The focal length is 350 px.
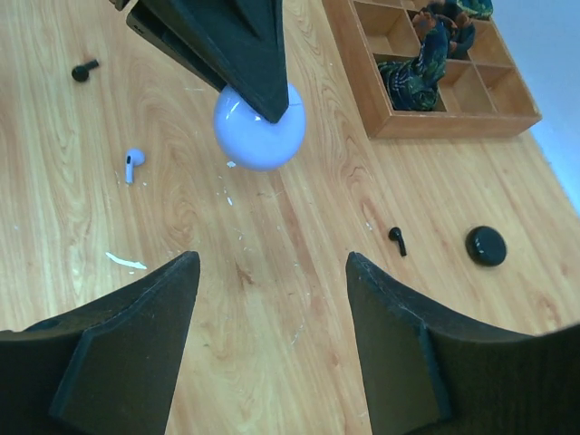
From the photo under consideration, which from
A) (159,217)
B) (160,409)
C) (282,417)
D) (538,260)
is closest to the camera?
(160,409)

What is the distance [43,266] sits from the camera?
0.271m

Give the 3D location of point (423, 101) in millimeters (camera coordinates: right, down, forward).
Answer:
(153, -128, 393)

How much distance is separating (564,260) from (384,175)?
280 mm

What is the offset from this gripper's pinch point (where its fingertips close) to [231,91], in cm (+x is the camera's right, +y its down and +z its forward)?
(-2.0, -7.7, 1.5)

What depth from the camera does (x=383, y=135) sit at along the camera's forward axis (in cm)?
42.8

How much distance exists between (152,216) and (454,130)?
1.261ft

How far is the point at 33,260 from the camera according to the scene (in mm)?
270

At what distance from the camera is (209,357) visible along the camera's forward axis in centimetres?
28.6

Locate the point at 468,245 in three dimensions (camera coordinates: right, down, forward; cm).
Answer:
(21.3, 3.5, 41.3)

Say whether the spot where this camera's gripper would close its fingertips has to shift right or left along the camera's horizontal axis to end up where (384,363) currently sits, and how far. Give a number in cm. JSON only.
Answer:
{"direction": "right", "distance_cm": 3.3}

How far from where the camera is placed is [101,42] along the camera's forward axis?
1.180 feet

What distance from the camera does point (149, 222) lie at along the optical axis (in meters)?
0.310

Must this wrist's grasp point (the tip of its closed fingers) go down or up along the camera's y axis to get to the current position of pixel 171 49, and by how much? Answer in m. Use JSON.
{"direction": "up", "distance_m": 0.099}

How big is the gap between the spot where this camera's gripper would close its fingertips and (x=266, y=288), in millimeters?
180

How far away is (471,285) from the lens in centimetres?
39.9

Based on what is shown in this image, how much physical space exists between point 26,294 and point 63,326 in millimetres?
243

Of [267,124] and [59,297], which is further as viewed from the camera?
[59,297]

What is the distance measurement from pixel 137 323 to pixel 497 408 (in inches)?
3.06

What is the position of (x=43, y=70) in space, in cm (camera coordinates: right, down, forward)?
(-22.9, -13.7, 32.8)

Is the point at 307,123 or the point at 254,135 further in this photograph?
the point at 307,123

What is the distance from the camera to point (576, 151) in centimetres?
52.3

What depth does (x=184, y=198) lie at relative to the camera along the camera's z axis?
0.328 metres

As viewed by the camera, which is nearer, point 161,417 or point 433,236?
point 161,417

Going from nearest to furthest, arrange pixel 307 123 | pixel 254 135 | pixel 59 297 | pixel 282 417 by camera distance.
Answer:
pixel 254 135, pixel 59 297, pixel 282 417, pixel 307 123

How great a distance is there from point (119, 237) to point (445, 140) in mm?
416

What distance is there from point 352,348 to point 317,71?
328 millimetres
